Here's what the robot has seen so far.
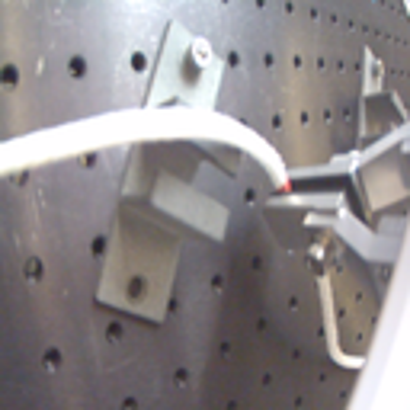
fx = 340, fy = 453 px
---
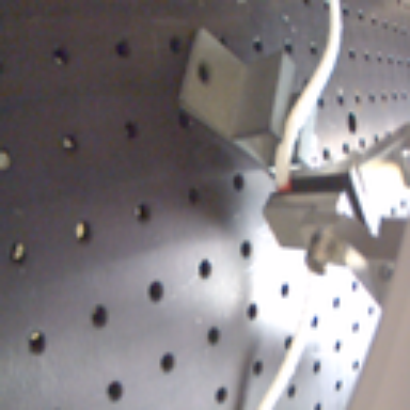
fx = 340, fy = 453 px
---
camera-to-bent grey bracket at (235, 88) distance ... 15 cm
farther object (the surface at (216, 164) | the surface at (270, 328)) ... the surface at (270, 328)
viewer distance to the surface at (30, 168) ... 10 cm
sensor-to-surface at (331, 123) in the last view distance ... 20 cm
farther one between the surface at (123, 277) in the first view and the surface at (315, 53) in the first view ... the surface at (315, 53) in the first view
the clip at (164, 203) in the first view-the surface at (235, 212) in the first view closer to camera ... the clip at (164, 203) in the first view
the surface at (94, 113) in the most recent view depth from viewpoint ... 12 cm
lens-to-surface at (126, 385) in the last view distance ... 12 cm
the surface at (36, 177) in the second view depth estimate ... 10 cm
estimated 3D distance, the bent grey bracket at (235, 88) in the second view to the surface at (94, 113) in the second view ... 6 cm
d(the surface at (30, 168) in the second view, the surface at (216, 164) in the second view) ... 8 cm
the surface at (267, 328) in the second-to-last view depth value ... 16 cm
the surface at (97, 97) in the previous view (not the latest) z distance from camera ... 11 cm
